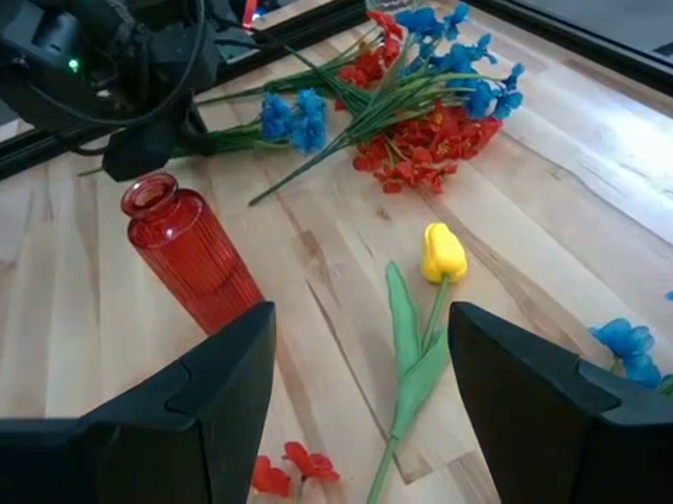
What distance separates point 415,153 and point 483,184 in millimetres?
63

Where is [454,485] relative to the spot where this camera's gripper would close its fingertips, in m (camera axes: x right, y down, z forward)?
(0.054, 0.107, 0.135)

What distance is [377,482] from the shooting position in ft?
0.83

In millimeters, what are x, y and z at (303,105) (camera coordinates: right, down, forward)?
(-34, -151, 467)

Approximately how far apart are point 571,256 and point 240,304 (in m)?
0.23

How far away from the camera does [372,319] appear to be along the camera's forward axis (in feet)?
1.06

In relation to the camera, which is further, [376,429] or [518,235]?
[518,235]

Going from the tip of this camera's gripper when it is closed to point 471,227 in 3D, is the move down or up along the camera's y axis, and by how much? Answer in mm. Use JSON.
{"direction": "up", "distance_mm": 37}

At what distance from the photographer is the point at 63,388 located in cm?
35.0

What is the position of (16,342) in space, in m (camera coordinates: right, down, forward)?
(-0.284, 0.080, 0.396)

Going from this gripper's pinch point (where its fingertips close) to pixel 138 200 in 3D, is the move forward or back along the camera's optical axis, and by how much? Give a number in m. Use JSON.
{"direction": "forward", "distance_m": 0.152}

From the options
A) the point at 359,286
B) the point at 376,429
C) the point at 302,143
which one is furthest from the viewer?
the point at 302,143

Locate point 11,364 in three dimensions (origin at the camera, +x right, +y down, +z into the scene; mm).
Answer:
(-275, 96, 379)

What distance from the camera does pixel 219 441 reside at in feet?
0.22

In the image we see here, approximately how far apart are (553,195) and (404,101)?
0.502ft

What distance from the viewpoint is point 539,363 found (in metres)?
0.07

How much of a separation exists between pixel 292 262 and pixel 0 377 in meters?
0.26

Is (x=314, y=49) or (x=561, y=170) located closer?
(x=561, y=170)

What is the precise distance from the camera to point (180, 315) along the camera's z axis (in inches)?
14.58

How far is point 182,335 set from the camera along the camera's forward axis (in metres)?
0.36

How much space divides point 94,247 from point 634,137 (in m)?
0.51

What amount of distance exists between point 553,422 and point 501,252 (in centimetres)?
28.5

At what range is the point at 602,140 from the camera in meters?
0.39

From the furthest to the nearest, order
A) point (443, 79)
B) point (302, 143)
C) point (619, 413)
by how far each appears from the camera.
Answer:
point (302, 143) → point (443, 79) → point (619, 413)

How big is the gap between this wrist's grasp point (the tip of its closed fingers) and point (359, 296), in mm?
232

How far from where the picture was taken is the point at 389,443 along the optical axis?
26.3cm
